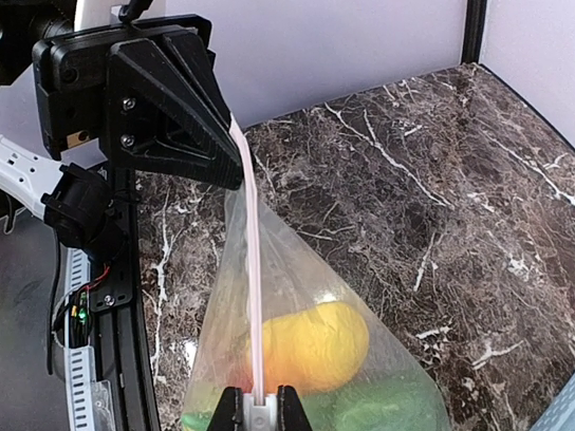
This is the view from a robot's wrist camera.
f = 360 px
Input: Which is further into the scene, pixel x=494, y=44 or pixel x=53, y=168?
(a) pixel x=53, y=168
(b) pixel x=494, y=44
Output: b
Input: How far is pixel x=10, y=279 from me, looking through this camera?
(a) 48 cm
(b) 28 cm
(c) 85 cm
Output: a
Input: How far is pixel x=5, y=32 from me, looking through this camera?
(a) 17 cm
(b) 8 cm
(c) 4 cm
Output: a
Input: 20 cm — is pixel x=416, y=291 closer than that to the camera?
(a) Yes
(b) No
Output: b
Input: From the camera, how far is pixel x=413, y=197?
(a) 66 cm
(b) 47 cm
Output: b
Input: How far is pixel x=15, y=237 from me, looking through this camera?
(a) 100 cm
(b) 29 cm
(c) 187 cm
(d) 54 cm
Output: d
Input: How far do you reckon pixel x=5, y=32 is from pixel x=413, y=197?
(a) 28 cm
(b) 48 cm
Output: b
